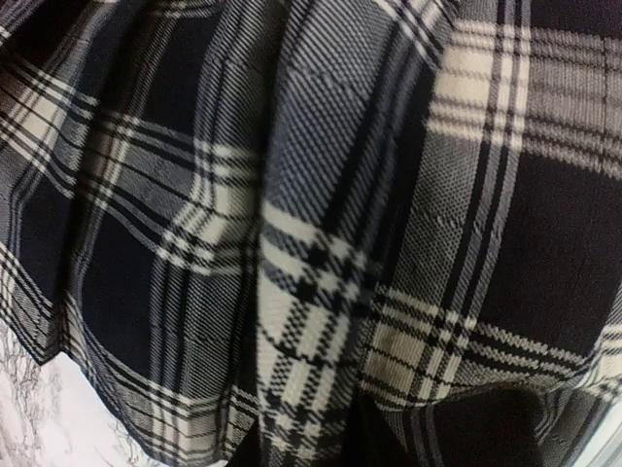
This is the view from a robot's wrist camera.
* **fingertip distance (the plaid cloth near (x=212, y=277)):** 5.2 centimeters
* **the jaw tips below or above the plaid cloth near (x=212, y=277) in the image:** below
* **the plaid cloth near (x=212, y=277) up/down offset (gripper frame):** up by 4.0 centimeters
